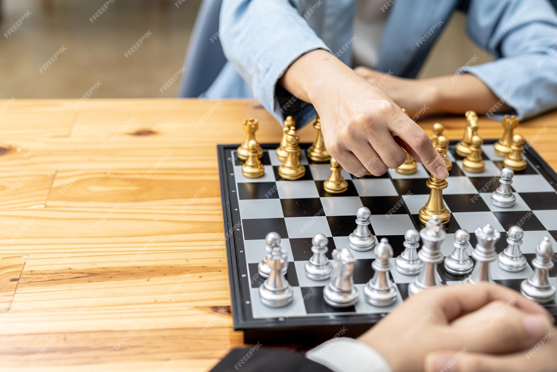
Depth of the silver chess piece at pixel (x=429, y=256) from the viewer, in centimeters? ~50.8 cm
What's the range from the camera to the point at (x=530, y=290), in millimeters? ~510 mm
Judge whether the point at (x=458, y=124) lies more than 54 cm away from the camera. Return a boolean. True
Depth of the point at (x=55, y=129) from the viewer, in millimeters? ~713 mm
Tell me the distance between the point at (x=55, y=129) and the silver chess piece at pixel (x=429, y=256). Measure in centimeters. ~35.9 cm
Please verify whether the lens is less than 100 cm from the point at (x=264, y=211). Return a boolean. True
